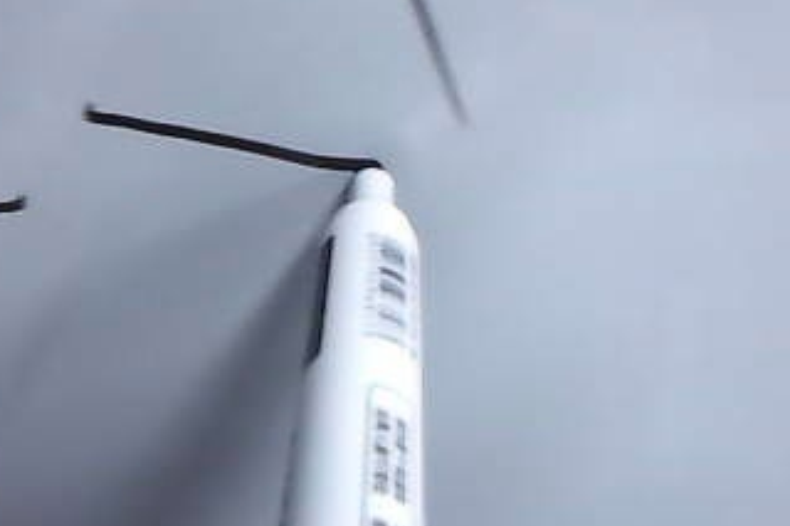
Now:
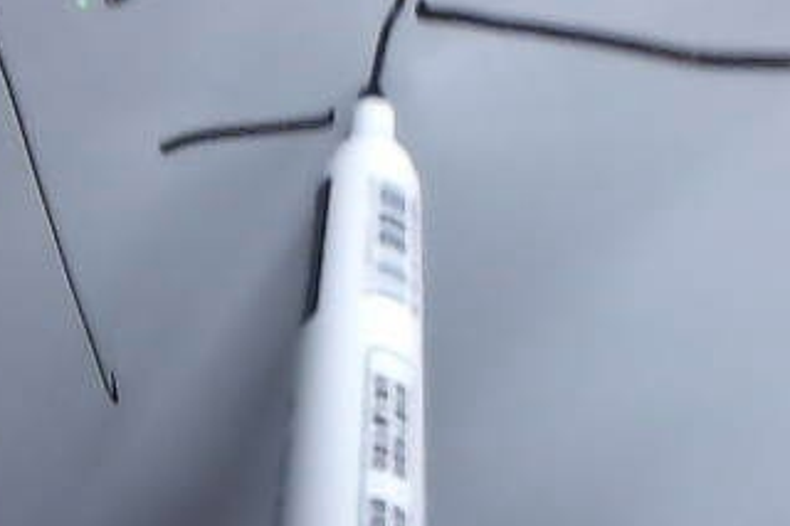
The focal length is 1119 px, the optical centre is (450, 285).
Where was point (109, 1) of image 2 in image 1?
out of view
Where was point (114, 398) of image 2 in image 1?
out of view
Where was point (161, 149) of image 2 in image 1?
out of view
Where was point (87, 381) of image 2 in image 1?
out of view
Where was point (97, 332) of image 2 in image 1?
out of view
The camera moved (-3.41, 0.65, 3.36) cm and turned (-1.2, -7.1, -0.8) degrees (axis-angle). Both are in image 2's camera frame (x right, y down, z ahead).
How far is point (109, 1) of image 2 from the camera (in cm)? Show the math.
Match in image 1: out of view, so can't triangulate
Estimated depth ≈ 18.9 cm
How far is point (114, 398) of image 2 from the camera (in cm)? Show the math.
Match in image 1: out of view, so can't triangulate
Estimated depth ≈ 24.8 cm
